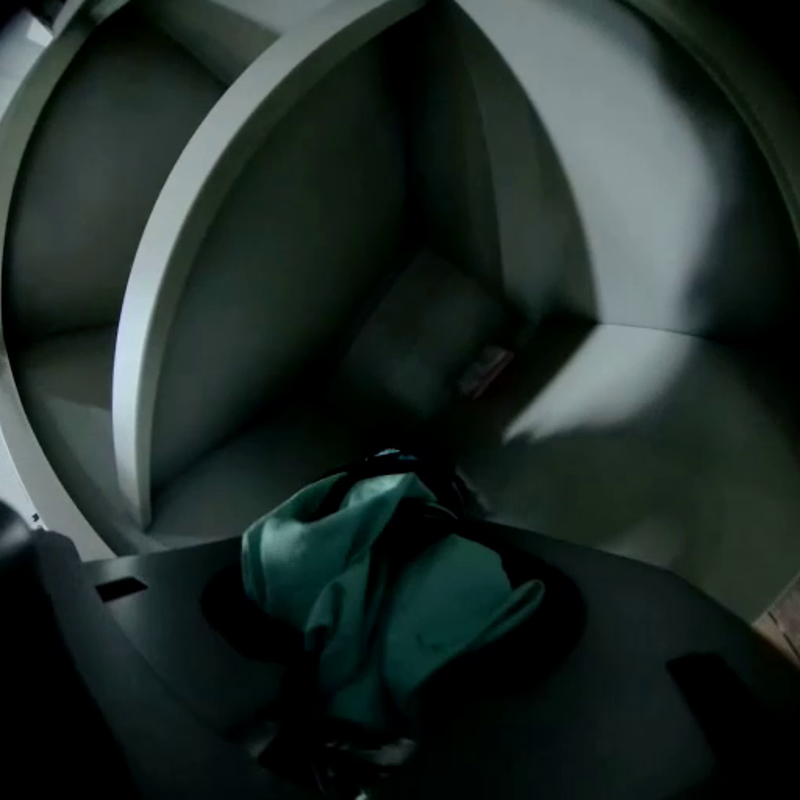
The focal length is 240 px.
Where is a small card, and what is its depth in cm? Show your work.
Location: (482, 371)
Edge pixels: (461, 396), (503, 349)
Apparent size = √((503 − 461)² + (396 − 349)²) = 63 px
True size ≈ 7.7 cm
Depth = focal length × true size ÷ apparent size = 240 × 7.7 ÷ 63 = 29.3 cm
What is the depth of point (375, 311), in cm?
36.7
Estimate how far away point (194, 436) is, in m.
0.154
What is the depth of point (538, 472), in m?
0.147
